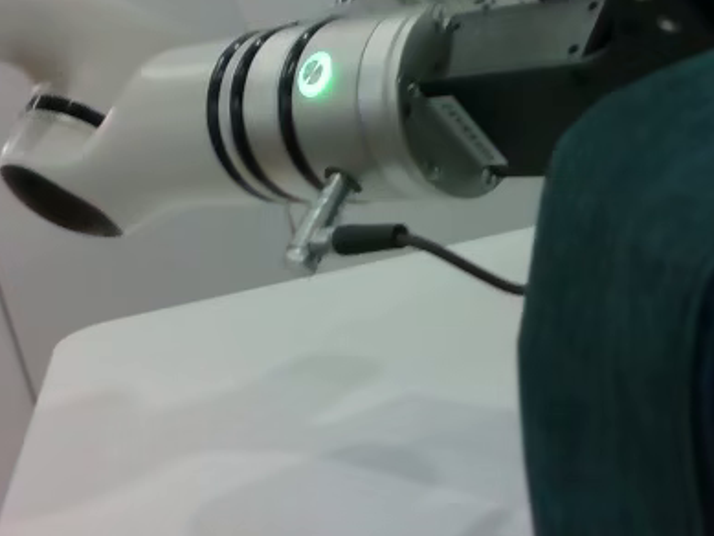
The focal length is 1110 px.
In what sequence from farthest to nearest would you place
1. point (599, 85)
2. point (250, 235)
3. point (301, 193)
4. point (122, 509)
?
point (250, 235), point (122, 509), point (301, 193), point (599, 85)

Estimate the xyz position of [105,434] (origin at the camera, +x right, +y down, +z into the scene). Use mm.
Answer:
(-110, 73, 504)

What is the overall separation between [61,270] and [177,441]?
0.84 meters

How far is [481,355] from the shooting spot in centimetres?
51.4

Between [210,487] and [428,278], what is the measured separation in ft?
0.73

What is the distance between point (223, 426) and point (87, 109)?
0.17 m

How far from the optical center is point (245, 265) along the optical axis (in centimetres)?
130.3

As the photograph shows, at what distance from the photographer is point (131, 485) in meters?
0.46

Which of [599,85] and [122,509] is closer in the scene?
[599,85]

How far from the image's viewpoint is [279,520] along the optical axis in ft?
1.36

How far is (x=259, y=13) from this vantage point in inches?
48.50

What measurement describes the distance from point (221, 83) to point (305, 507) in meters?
0.17

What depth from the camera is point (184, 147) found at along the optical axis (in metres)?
0.34

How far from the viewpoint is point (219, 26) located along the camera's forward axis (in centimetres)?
123.5

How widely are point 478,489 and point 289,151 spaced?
0.17 m

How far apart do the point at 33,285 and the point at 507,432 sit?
3.082 ft

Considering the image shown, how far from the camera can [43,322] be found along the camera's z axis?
1299 mm

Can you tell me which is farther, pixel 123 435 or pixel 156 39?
pixel 123 435

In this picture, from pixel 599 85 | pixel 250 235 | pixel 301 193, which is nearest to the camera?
pixel 599 85

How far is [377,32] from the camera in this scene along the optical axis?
0.28 m

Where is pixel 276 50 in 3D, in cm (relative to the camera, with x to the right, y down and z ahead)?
(-2.2, -6.0, 31.0)

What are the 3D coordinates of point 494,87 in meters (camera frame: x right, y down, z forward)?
(0.032, -0.042, 0.254)

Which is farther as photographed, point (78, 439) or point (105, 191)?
point (78, 439)
